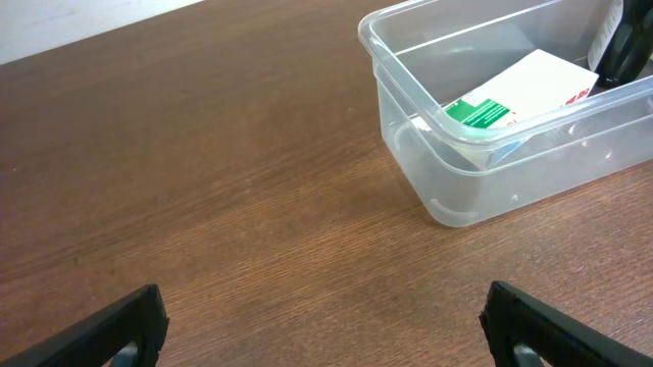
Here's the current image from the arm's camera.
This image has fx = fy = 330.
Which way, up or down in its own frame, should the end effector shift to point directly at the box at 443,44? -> Up.
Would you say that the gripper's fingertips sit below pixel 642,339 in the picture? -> No.
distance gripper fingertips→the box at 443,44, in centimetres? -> About 22.2 cm.
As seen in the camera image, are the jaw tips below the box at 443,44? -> Yes.
